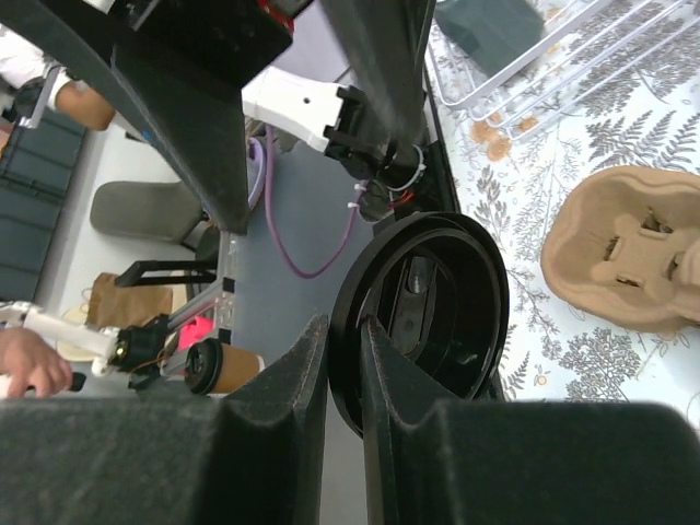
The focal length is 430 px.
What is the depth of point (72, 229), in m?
2.14
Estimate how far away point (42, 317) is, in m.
0.94
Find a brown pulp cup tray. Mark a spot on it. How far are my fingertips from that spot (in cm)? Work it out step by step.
Where the fingertips would meet: pixel (346, 322), depth ≈ 14.9 cm
Brown pulp cup tray: pixel (620, 251), depth ≈ 32.9 cm
Forward = object depth - fingertip depth = 32.9 - 14.9 = 18.0 cm
Right of the fingertips ≈ 21.0 cm
Down from the fingertips ≈ -3.2 cm
Straight-line distance = √(forward² + right² + down²) = √(18.0² + 21.0² + (-3.2)²) = 27.8 cm
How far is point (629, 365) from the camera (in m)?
0.33
